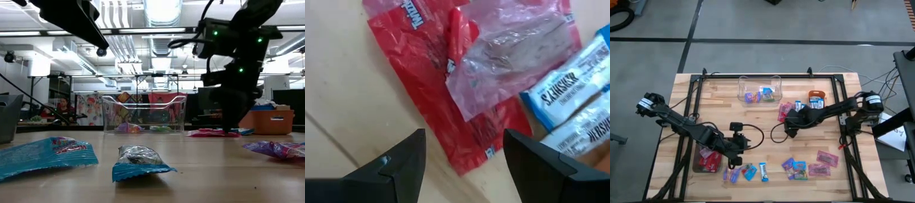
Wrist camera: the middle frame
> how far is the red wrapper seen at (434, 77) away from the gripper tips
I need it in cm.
approximately 4.2 cm
